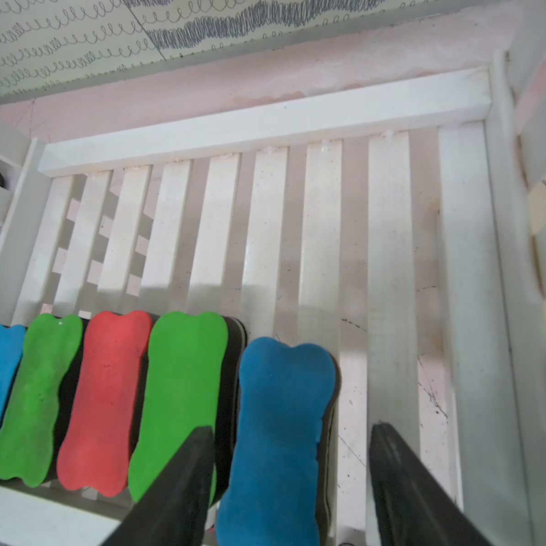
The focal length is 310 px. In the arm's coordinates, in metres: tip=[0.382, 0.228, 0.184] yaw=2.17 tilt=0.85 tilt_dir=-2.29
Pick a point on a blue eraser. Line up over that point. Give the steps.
Blue eraser: at (282, 378)
Where the gripper would land: (300, 435)
Error right in the image ≈ -0.006 m
Error up in the image ≈ 0.018 m
Image right, in the arm's axes = (cos(yaw), sin(yaw)) = (cos(2.17), sin(2.17)) = (-0.564, 0.826)
Image up, in the arm's axes = (-sin(yaw), cos(yaw)) = (-0.826, -0.564)
Move = error right × image right + error up × image up = -0.006 × (-0.564, 0.826) + 0.018 × (-0.826, -0.564) = (-0.011, -0.015) m
New position = tip + move = (0.382, 0.228) + (-0.011, -0.015) = (0.371, 0.213) m
Length of the move = √((-0.011)² + (-0.015)²) = 0.019 m
Lined up before the move (within 0.02 m)? 0.019 < 0.02, so yes
